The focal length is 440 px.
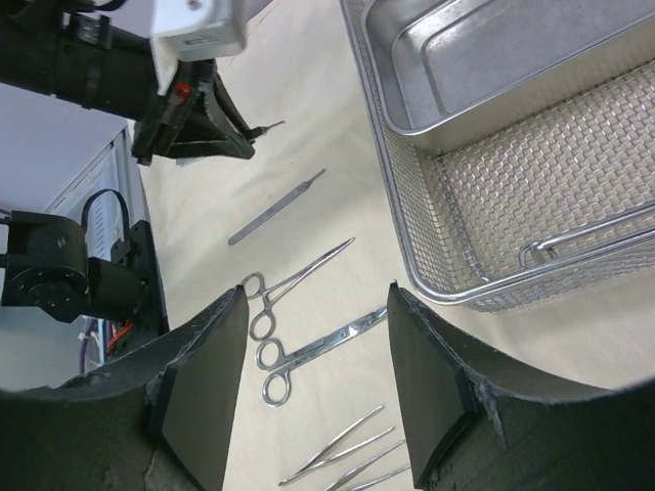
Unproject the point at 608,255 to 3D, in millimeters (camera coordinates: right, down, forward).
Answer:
(129, 4, 203)

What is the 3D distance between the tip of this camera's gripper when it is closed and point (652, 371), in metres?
0.195

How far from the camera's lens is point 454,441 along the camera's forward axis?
0.077 meters

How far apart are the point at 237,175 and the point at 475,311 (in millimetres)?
294

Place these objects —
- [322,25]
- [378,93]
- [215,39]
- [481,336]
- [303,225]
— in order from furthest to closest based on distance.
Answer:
1. [322,25]
2. [303,225]
3. [378,93]
4. [481,336]
5. [215,39]

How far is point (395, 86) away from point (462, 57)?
0.184 feet

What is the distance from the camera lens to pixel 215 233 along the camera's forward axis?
46.6cm

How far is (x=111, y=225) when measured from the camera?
595 millimetres

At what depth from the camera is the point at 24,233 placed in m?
0.394

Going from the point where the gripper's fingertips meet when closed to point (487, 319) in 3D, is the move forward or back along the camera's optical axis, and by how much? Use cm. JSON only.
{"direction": "forward", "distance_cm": 13.4}

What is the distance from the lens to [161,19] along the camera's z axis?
23.3 centimetres

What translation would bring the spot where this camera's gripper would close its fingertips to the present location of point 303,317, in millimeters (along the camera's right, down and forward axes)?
(-16, 43, 217)

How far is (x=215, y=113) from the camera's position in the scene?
327 mm

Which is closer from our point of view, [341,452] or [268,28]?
[341,452]

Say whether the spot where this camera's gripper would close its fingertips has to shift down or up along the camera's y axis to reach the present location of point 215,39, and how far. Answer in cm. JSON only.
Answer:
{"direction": "up", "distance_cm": 13.0}

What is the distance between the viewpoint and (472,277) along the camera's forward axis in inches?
11.67

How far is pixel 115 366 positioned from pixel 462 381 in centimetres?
6.3

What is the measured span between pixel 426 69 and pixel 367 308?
0.204 meters

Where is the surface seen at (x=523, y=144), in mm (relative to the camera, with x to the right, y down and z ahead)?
(136, -70, 308)

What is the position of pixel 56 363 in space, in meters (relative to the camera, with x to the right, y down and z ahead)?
(-0.349, 0.153, 0.561)

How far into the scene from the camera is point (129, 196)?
0.596 m

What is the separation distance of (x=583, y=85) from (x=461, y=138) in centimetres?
8.2

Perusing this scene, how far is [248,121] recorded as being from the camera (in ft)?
1.632

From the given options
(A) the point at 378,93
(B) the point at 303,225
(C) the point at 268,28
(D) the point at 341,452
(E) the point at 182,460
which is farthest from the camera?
(C) the point at 268,28

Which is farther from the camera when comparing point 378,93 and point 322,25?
point 322,25

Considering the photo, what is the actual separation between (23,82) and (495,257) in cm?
32.0

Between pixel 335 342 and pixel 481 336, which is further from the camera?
pixel 335 342
